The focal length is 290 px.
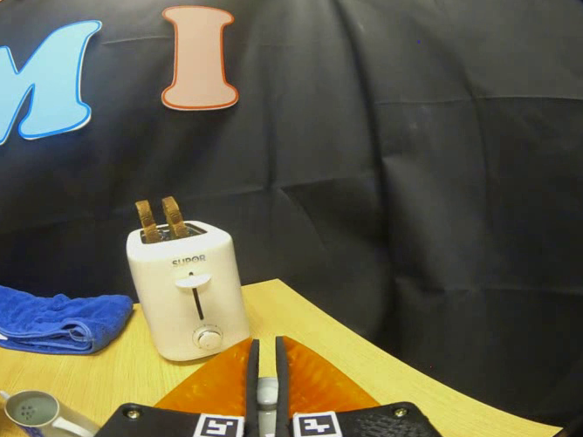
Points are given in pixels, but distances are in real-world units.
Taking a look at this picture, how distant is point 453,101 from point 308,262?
1.514ft

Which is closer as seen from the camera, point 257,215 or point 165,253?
point 165,253

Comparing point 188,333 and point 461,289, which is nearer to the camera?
point 188,333

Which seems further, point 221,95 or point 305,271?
point 305,271

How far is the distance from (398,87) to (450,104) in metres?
0.108

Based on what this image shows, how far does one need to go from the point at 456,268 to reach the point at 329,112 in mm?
415

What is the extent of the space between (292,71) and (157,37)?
12.08 inches

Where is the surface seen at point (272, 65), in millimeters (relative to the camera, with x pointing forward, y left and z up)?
(544, 33, 389)

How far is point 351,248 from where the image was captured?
555 mm

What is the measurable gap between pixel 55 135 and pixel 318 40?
595mm

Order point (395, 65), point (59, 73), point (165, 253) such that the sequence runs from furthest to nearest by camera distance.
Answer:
point (395, 65), point (59, 73), point (165, 253)

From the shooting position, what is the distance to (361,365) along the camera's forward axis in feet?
0.845

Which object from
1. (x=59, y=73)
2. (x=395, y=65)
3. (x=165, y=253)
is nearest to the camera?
(x=165, y=253)

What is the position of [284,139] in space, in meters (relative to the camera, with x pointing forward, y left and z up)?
(0.559, 0.011, 0.186)

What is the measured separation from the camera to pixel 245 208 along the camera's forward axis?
0.550m

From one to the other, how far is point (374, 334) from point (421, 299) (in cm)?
15.7

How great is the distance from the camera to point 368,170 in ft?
1.687

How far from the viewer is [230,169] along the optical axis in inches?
20.80

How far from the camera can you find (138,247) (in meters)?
0.278

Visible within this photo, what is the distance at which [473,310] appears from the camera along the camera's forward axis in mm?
400

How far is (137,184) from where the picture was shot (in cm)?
43.6

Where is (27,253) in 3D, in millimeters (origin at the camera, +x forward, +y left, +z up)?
(328, 465, -72)

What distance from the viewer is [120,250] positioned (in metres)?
0.431
